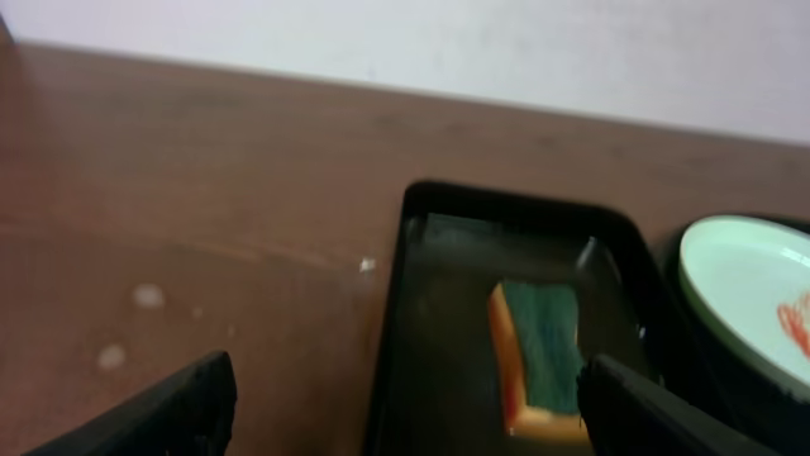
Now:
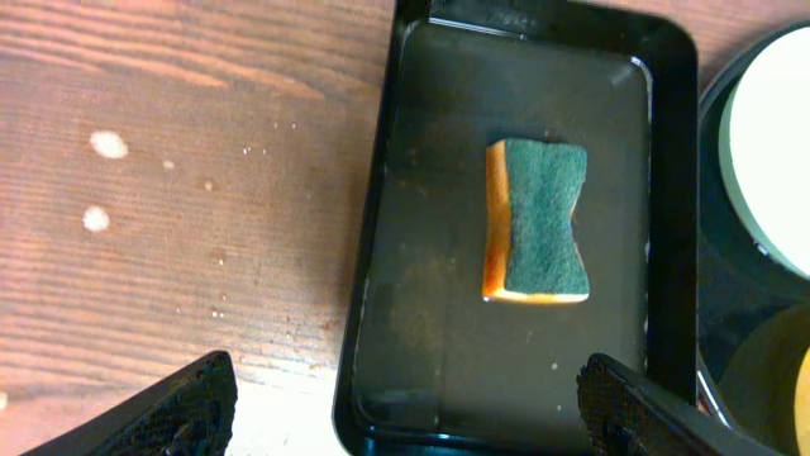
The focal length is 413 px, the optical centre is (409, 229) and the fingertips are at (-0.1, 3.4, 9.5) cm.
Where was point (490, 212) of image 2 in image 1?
[499, 349]
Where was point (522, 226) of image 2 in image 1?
[531, 347]
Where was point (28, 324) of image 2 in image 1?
out of view
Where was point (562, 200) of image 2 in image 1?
[563, 327]
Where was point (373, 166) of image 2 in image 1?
[387, 310]
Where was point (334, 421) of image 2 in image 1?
out of view
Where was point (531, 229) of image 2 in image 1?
[542, 350]
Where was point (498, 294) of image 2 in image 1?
[522, 418]
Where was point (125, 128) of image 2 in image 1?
[167, 284]
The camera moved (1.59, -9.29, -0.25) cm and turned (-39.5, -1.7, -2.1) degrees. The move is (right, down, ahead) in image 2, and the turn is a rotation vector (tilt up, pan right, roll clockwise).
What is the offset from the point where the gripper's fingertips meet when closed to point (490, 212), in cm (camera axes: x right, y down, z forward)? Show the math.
Same point in image 1: (499, 349)
Lens distortion: small
Corrected for the turn = (499, 349) rotated by (39.5, 1.7, 2.1) degrees = (517, 55)
Parallax in y = 55 - 212 = -157 px
Pixels from centre = 55 - 229 = -174 px
Depth = (focal length × move down - pixels from centre × move ahead) / parallax = (413 × (-9.29) - (-174) × (-0.25)) / (-157) = (-3836.77 - 43.5) / (-157) = -3880.27 / (-157) = 24.7 cm
Right of the camera = (x - centre x) × depth / focal length = (490 - 409) × 24.7 / 413 = 4.8 cm
Down from the camera = (y - centre y) × depth / focal length = (212 - 229) × 24.7 / 413 = -1.0 cm
From the fingertips = (right, down, depth) - fingertips = (4.8, -1.0, 24.7) - (-0.1, 3.4, 9.5) = (4.9, -4.4, 15.2) cm
Between the fingers? no
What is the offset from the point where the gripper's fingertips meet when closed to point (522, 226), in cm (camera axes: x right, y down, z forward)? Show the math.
Same point in image 1: (531, 347)
Lens distortion: small
Corrected for the turn = (531, 347) rotated by (39.5, 1.7, 2.1) degrees = (552, 54)
Parallax in y = 54 - 226 = -172 px
Pixels from centre = 54 - 229 = -175 px
Depth = (focal length × move down - pixels from centre × move ahead) / parallax = (413 × (-9.29) - (-175) × (-0.25)) / (-172) = (-3836.77 - 43.75) / (-172) = -3880.52 / (-172) = 22.6 cm
Right of the camera = (x - centre x) × depth / focal length = (522 - 409) × 22.6 / 413 = 6.2 cm
Down from the camera = (y - centre y) × depth / focal length = (226 - 229) × 22.6 / 413 = -0.2 cm
From the fingertips = (right, down, depth) - fingertips = (6.2, -0.2, 22.6) - (-0.1, 3.4, 9.5) = (6.3, -3.6, 13.1) cm
Between the fingers? no
